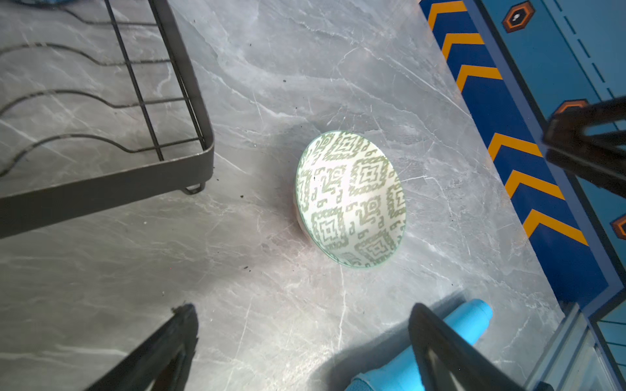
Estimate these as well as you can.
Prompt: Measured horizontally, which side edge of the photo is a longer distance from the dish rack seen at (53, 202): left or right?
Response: right

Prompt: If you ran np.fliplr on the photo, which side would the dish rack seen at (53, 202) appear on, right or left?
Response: right

